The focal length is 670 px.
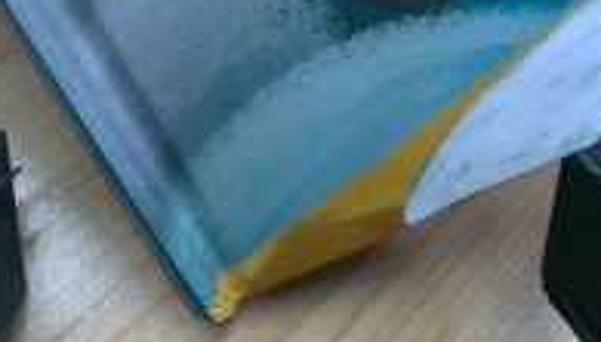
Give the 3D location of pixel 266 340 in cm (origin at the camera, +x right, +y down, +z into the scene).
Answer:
(-0.5, 2.6, 10.3)

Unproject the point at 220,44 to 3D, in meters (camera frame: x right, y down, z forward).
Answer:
(-0.011, -0.018, 0.093)

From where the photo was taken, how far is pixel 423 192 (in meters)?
0.104

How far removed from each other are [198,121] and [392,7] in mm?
32

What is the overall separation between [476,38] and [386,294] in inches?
1.67

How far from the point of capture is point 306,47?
95 millimetres

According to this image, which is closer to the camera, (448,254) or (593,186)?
(593,186)

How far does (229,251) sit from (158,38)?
3.3 centimetres

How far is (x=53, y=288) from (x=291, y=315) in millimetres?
37

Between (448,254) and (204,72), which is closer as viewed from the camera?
(204,72)

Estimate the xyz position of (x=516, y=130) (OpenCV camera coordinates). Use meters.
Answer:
(0.032, -0.006, 0.105)

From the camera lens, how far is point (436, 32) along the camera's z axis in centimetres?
9.8

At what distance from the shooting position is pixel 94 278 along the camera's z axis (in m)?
0.099

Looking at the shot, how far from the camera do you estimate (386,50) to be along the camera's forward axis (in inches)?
3.84

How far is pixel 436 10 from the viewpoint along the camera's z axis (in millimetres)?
97

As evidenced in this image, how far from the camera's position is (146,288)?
0.101 metres

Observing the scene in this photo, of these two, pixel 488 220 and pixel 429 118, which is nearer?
pixel 429 118

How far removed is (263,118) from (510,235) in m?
0.052

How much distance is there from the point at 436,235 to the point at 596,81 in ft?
0.114

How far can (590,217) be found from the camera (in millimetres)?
90

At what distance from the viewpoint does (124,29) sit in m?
0.091
